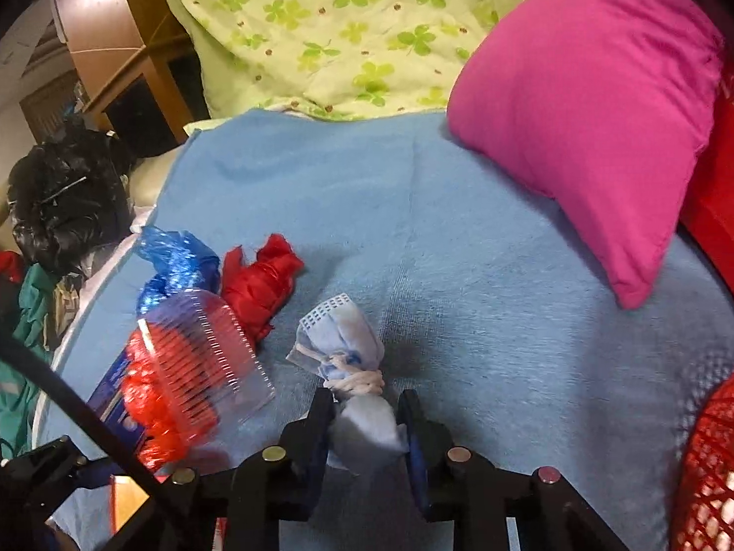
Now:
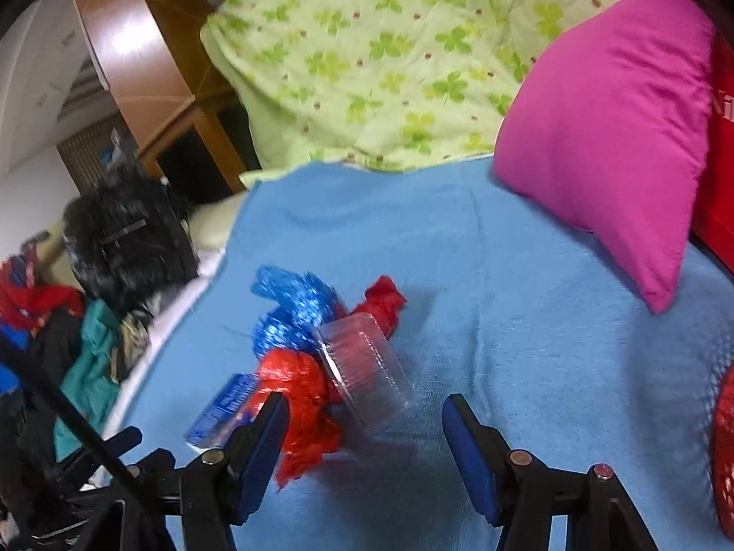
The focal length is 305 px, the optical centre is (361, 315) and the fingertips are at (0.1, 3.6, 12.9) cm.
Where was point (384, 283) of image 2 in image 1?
[276, 243]
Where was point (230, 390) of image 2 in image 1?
[119, 364]
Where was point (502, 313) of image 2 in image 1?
[420, 286]
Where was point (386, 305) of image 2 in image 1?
[274, 270]
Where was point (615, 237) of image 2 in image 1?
[582, 206]
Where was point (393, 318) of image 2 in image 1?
[283, 286]
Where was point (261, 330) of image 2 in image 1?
[140, 300]
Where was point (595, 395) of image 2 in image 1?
[532, 409]
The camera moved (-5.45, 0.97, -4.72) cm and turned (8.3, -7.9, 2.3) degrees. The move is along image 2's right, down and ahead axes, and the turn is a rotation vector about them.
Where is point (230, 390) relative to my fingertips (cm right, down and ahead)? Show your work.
Same point in image 1: (119, 364)
Lens distortion: too large to triangulate
Depth ≈ 26.6 cm
Right of the camera ≈ -12.6 cm
Down from the camera ≈ 7.1 cm
Offset = (right, down, depth) - fingertips = (-12.6, 7.1, 26.6) - (0.1, 3.6, 12.9) = (-12.7, 3.5, 13.7) cm
Would the fingertips close on that exact spot? no
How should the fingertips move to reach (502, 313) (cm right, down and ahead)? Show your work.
Same point in image 1: (420, 286)
Lens distortion: too large to triangulate
Depth ≈ 24.7 cm
Right of the camera ≈ 12.3 cm
Down from the camera ≈ -0.2 cm
Offset = (right, down, depth) - fingertips = (12.3, -0.2, 24.7) - (0.1, 3.6, 12.9) = (12.2, -3.8, 11.8) cm
Would the fingertips close on that exact spot? no
